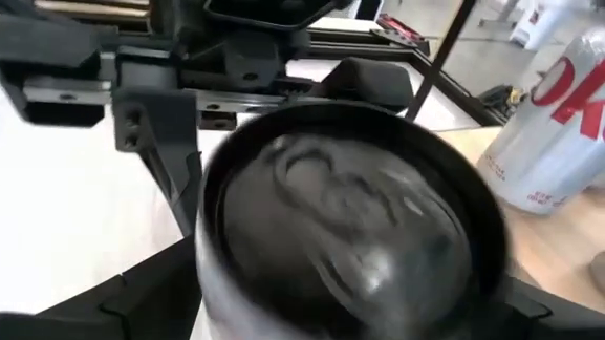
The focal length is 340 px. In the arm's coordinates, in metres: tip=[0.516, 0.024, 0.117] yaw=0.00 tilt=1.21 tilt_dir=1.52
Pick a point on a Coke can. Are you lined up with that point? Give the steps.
Coke can: pixel (540, 163)
Going straight down, the gripper lands: below the image
Gap right in the image ≈ 0.172 m
Gap up in the image ≈ 0.112 m
Image right, in the arm's axes = (cos(yaw), sin(yaw)) = (cos(0.00), sin(0.00)) = (1.000, 0.000)
Image up, in the arm's axes = (-sin(yaw), cos(yaw)) = (0.000, 1.000)
Move = gap right · image right + gap up · image up = 0.172 · (1.000, 0.000) + 0.112 · (0.000, 1.000) = (0.172, 0.112) m
Goal = tip + move = (0.516, 0.024) + (0.172, 0.112) = (0.688, 0.136) m
Length of the move = √(0.172² + 0.112²) = 0.205 m
Lined up (within 0.02 m)? 0.205 ≥ 0.02, so no
